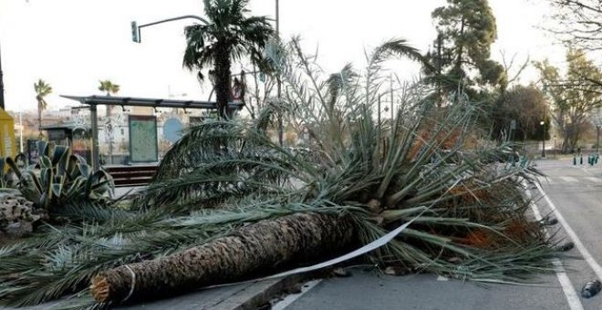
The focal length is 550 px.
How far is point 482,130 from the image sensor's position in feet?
25.4

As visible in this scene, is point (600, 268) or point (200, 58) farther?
point (200, 58)

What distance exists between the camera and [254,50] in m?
17.6

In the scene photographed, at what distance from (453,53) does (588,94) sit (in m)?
18.7

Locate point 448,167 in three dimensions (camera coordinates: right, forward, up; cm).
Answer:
(188, 704, -16)

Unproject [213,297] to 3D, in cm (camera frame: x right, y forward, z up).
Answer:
(-76, 478, -124)

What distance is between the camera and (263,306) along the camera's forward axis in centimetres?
491

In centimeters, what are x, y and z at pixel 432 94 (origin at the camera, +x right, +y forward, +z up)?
(190, 796, 88)

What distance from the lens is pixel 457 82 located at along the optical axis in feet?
27.1

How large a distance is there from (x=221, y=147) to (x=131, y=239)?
3344 millimetres

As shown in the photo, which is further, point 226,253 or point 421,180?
point 421,180

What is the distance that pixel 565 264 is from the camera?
6414mm

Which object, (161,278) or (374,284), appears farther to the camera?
(374,284)

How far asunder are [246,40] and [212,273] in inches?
532

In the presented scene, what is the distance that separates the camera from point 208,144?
8.75 m

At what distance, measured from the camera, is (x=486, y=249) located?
6.27 meters

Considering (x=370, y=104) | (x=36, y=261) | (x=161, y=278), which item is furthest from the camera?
(x=370, y=104)

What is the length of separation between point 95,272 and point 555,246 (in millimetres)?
5456

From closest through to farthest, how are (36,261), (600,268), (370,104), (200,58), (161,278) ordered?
(161,278), (36,261), (600,268), (370,104), (200,58)

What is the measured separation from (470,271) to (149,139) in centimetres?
1443

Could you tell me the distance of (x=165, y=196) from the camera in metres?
8.15

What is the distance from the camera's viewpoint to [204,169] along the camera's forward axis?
8211 millimetres

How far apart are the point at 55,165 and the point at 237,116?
3094 mm
